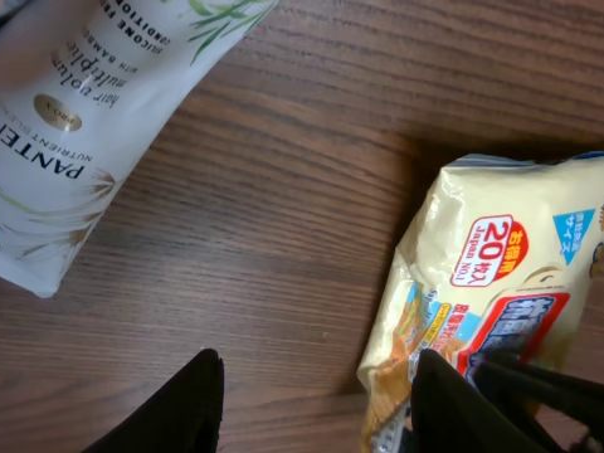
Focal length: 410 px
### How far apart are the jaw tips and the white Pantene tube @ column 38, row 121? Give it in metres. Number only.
0.10

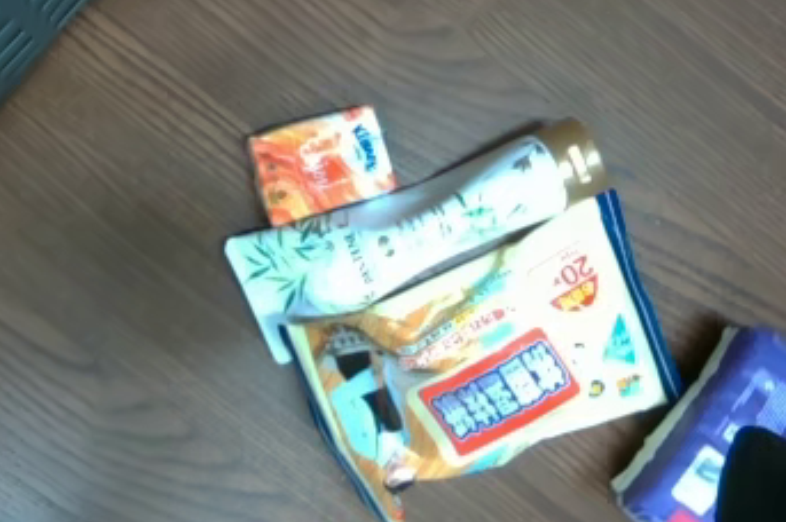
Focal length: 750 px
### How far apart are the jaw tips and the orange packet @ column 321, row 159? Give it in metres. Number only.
0.33

